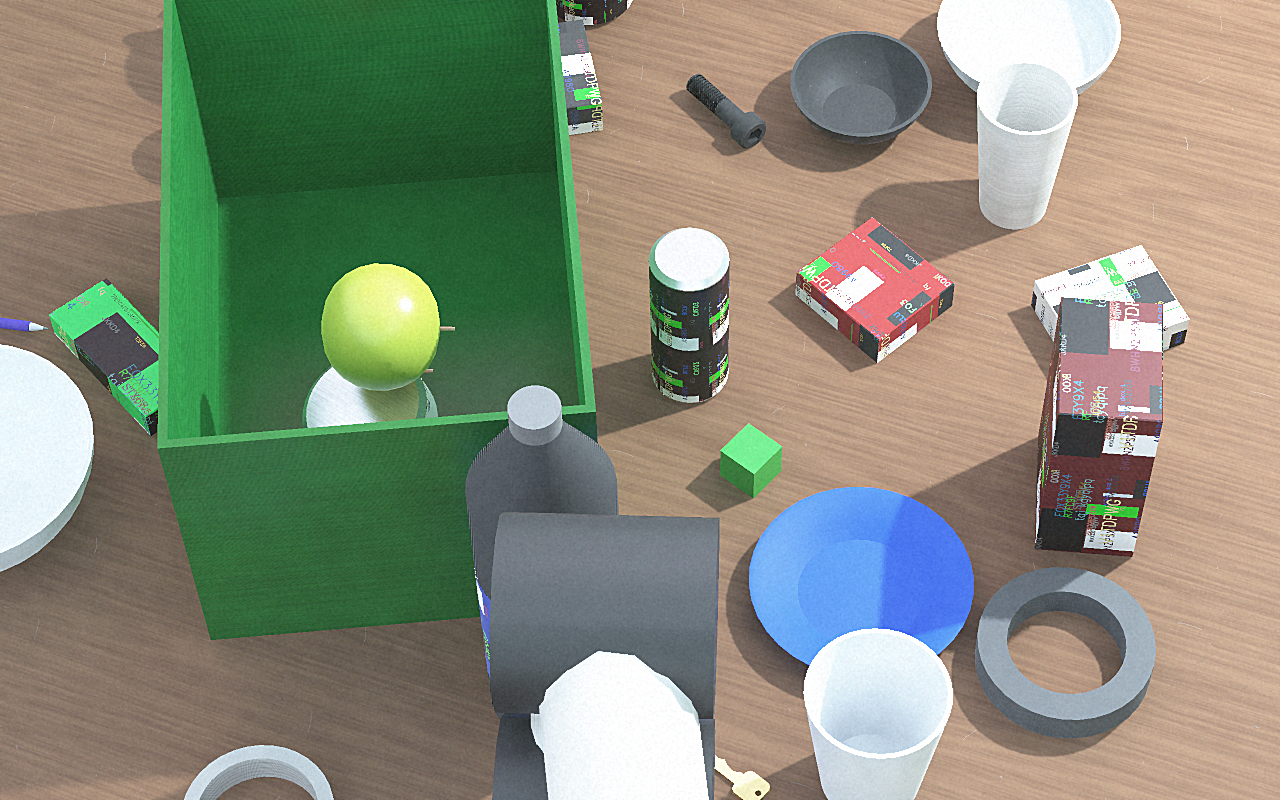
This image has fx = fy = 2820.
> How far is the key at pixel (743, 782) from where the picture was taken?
1.77 m
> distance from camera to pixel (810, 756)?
1.79 m
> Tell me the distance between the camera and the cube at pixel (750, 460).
1.89 m
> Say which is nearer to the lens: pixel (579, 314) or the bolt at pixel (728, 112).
pixel (579, 314)
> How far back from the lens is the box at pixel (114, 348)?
1.96 m
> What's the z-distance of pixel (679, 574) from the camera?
1.46 m
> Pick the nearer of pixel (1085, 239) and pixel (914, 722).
pixel (914, 722)
